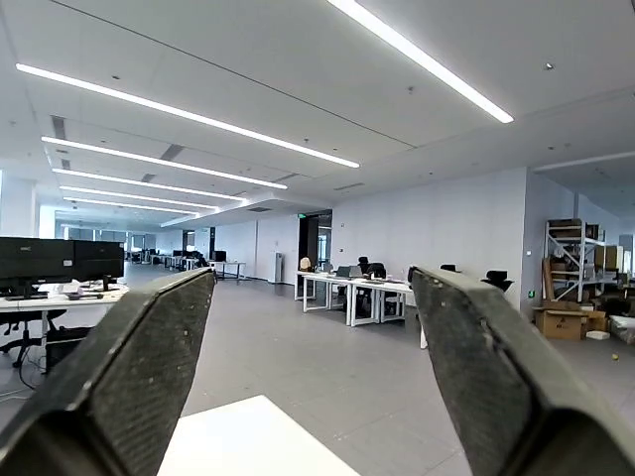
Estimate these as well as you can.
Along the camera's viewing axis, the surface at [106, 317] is 6.1 centimeters out.
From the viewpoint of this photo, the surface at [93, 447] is 5.0 centimeters away.
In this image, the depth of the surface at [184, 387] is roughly 8.1 centimeters.
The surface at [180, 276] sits 8.1 centimeters from the camera.
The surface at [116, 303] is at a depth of 6.4 centimeters.
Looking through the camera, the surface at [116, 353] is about 5.5 centimeters away.
